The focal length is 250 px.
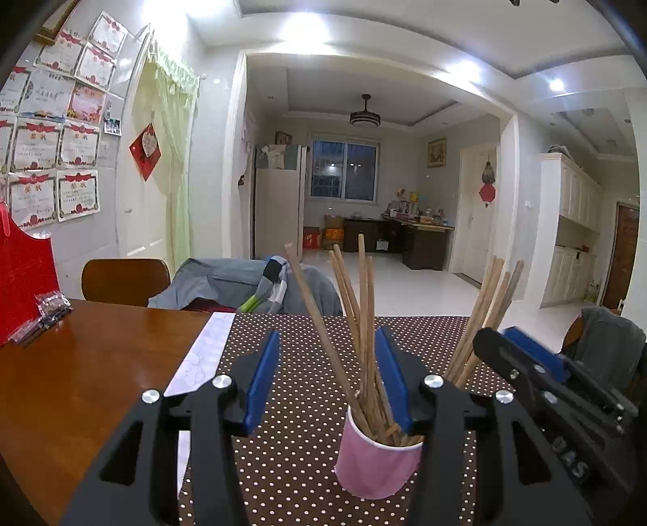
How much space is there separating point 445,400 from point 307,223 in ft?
15.481

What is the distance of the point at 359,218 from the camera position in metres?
4.502

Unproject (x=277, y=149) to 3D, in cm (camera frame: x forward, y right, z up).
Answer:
(348.5, -75.4, 188.3)

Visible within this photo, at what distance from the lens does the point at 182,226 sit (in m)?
2.022

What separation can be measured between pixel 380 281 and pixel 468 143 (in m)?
2.542

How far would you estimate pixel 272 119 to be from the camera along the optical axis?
397.2cm

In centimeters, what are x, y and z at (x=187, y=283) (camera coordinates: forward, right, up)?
(63.4, -40.0, -3.7)

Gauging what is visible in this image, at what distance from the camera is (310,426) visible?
272 millimetres

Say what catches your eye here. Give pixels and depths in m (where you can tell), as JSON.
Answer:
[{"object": "dark night window", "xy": [344, 170]}, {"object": "pink paper cup", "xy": [374, 465], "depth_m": 0.151}]

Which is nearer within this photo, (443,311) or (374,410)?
(374,410)

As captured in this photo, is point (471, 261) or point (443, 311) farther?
point (471, 261)

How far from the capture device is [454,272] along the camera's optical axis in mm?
3508

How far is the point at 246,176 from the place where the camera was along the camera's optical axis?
2.957 m

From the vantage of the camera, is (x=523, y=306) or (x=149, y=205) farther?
(x=523, y=306)

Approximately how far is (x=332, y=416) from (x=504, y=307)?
0.251 metres

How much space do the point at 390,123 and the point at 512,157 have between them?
2698 millimetres

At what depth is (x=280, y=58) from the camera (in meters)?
1.832

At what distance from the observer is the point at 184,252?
6.882 feet
